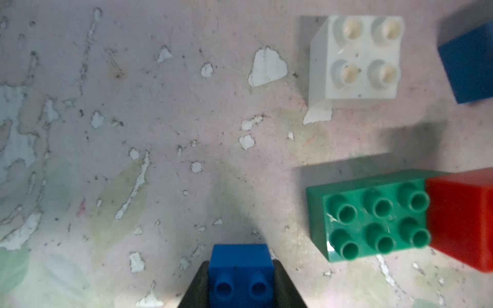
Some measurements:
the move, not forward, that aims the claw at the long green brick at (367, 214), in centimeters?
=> 5.9 centimeters to the right, then 3.2 centimeters up
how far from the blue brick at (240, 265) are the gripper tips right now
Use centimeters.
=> 1.9 centimeters
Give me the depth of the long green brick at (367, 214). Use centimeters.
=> 8.1 centimeters
